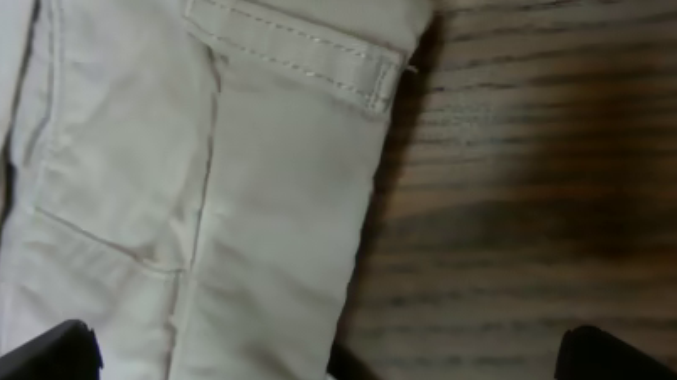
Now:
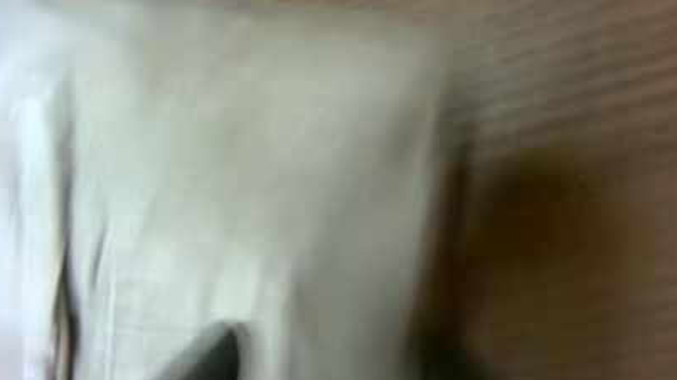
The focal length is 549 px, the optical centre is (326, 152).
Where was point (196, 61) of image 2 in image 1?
out of view
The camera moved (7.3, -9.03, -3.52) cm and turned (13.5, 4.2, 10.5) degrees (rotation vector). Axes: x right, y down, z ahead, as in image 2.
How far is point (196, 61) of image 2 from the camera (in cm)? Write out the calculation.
In image 1: out of view, so can't triangulate
Depth by eye ≈ 15.8 cm
